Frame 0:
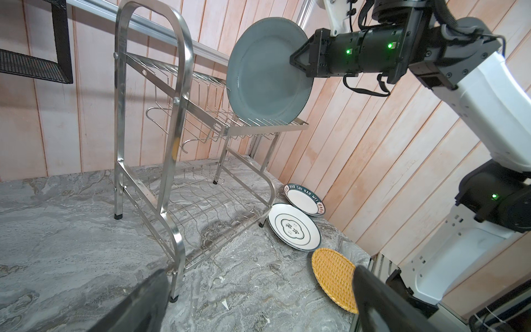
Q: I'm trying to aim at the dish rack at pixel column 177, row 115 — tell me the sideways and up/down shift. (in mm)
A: 102 left / 41 up
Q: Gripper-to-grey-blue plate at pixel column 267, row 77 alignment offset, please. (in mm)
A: 21 right / 76 up
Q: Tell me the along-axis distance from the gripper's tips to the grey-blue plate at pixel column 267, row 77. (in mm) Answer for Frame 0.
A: 392
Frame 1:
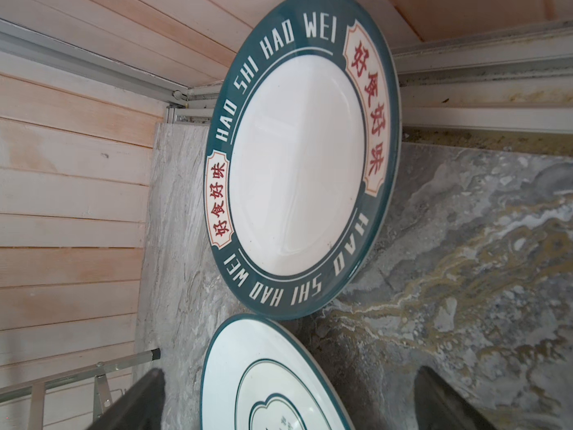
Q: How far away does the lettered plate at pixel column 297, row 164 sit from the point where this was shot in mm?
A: 192
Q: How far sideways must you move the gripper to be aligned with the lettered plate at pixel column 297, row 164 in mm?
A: 9 right
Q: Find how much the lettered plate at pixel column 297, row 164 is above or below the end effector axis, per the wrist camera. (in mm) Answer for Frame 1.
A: 37 up
